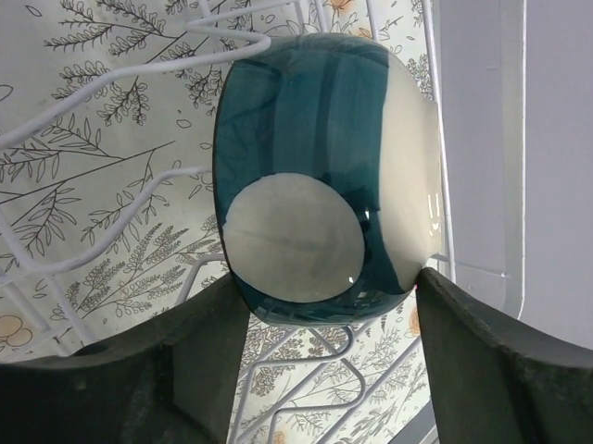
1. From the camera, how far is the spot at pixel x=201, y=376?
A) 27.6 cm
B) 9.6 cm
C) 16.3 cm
B
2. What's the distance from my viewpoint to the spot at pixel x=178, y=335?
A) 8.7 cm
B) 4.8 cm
A
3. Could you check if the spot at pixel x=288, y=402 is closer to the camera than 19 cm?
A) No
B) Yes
A
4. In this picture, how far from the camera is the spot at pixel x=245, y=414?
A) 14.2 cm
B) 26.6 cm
B
